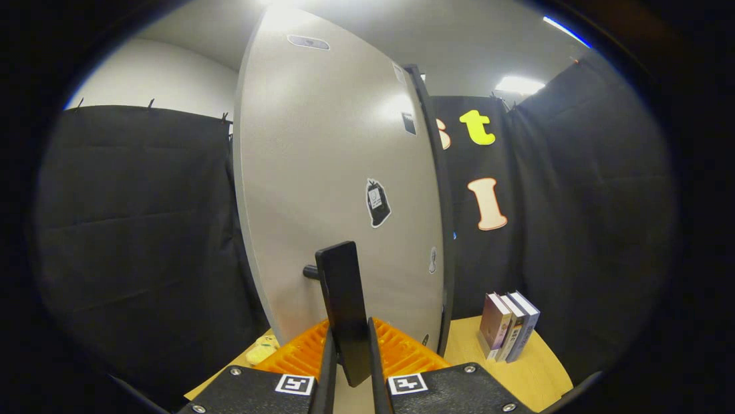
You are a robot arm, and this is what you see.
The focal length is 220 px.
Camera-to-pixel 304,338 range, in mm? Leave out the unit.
101
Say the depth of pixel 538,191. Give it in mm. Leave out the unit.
887
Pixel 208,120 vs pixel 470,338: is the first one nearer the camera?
no
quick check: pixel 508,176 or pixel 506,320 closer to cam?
pixel 506,320
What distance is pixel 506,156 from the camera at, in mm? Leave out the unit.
1073
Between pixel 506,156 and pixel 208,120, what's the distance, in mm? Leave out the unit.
1825
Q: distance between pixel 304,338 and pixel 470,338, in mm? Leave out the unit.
780
